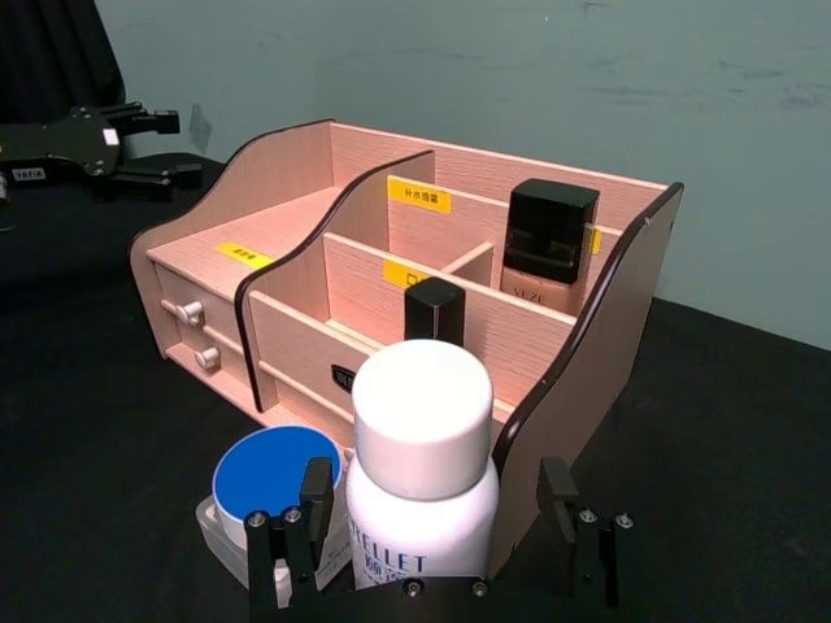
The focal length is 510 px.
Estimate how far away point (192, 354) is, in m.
0.362
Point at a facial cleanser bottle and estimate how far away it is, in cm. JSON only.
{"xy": [422, 483], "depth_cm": 12.2}
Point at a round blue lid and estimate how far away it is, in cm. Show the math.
Pixel: (257, 476)
Opposite edges: (215, 499), (330, 440)
Apparent size = sqrt((330 - 215)^2 + (499 - 440)^2) = 129 px
Physical size: about 5.3 cm
Depth = focal length * physical size / apparent size = 510 * 5.3 / 129 = 21.0 cm
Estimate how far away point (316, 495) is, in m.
0.145
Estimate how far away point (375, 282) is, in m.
0.290
